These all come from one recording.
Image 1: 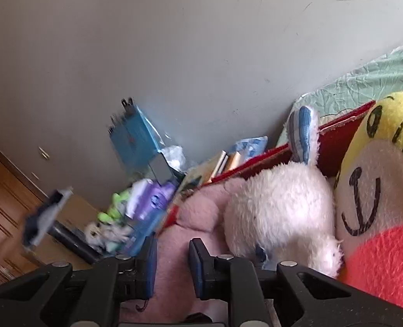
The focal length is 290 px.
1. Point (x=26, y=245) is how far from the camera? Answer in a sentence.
Point (x=26, y=245) is at a depth of 1030 mm.
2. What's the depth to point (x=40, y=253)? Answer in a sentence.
The camera sees point (x=40, y=253) at a depth of 1010 mm.
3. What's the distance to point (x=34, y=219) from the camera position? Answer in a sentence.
In camera coordinates, point (x=34, y=219) has a depth of 1153 mm.
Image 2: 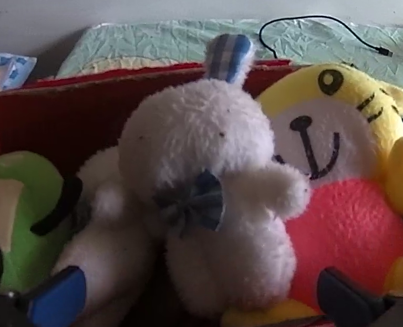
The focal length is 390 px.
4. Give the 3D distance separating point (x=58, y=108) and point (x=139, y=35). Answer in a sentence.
Point (x=139, y=35) lies at a distance from point (x=58, y=108) of about 368 mm.
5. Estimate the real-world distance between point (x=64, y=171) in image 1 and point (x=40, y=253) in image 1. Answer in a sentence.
Measured in 3D, the distance from point (x=64, y=171) in image 1 to point (x=40, y=253) in image 1 is 720 mm.
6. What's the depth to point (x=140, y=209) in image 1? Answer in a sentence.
Looking through the camera, point (x=140, y=209) in image 1 is about 785 mm away.
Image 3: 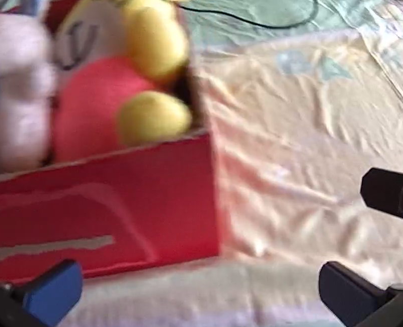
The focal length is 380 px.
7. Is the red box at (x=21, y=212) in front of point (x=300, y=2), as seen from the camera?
Yes
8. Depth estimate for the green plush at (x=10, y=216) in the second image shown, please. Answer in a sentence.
From the lens, the green plush at (x=10, y=216) in the second image shown is about 194 mm away.
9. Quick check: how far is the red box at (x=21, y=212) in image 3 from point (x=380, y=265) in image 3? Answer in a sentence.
Measured point to point, the red box at (x=21, y=212) in image 3 and point (x=380, y=265) in image 3 are 240 mm apart.
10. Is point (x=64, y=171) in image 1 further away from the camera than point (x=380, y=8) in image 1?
Yes
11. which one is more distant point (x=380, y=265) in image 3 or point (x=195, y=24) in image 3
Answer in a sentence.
From the camera's viewpoint, the farther of point (x=380, y=265) in image 3 and point (x=195, y=24) in image 3 is point (x=195, y=24) in image 3.
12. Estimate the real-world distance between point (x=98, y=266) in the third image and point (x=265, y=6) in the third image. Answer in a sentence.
The Euclidean distance from point (x=98, y=266) in the third image to point (x=265, y=6) in the third image measures 398 mm.
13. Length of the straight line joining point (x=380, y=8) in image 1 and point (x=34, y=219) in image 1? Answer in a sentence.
Going straight from point (x=380, y=8) in image 1 to point (x=34, y=219) in image 1 covers 1438 mm.
